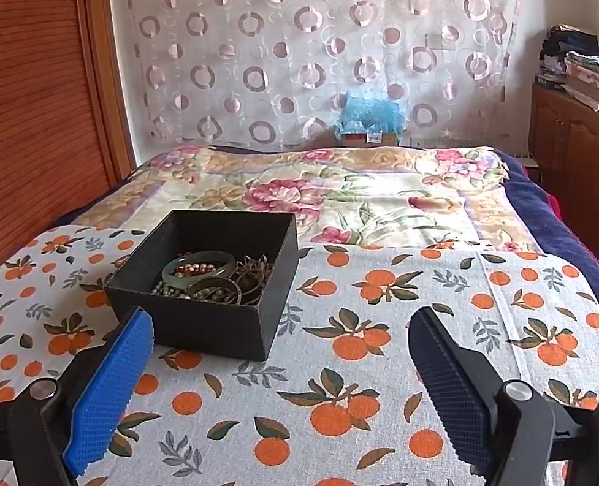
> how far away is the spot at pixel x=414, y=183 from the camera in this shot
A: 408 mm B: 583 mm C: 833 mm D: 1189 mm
D
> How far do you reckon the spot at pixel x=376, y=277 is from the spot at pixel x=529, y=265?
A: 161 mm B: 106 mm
A
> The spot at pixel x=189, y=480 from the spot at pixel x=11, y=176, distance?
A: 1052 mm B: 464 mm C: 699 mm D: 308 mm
A
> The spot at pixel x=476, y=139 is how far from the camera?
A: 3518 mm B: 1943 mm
B
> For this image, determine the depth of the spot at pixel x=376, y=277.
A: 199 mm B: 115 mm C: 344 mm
C
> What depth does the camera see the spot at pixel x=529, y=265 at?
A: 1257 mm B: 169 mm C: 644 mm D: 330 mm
D
